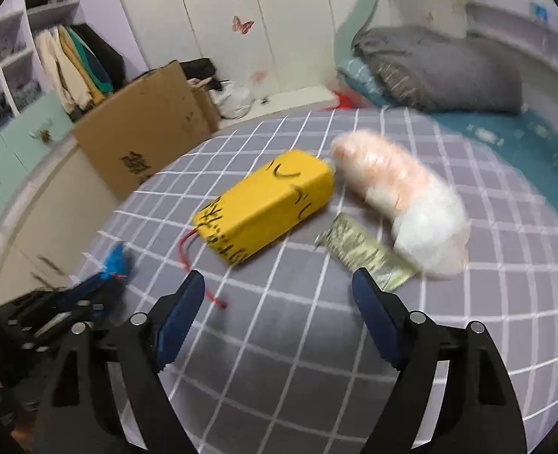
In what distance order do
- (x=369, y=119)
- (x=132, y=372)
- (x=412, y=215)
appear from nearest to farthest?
(x=132, y=372), (x=412, y=215), (x=369, y=119)

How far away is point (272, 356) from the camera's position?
0.387ft

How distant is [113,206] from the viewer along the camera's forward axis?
85.2 centimetres

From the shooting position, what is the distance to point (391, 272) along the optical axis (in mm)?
125

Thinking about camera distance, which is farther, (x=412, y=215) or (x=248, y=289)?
(x=248, y=289)

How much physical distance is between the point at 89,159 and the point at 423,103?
1361 millimetres

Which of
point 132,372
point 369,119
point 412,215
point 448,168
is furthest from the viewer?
point 369,119

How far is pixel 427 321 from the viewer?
68 mm

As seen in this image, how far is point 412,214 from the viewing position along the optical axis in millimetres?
114

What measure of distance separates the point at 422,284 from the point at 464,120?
3.149 ft

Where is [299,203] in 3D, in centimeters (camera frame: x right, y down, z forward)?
(1.3, -1.5, 14.4)

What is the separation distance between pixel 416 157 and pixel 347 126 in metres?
0.095

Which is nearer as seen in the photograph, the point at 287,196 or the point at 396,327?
the point at 396,327

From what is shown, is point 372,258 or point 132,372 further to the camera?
point 372,258

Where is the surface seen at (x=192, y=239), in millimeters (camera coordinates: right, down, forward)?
(-76, 11, 191)

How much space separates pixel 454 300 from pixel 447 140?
177mm

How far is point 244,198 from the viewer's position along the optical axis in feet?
0.454

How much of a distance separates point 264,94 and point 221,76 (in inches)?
11.57

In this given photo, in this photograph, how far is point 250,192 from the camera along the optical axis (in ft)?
0.460

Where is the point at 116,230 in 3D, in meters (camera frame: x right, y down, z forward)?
(-0.199, 0.008, 0.233)

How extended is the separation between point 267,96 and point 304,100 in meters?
0.287

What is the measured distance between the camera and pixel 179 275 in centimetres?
17.0

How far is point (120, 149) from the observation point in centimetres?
68.6
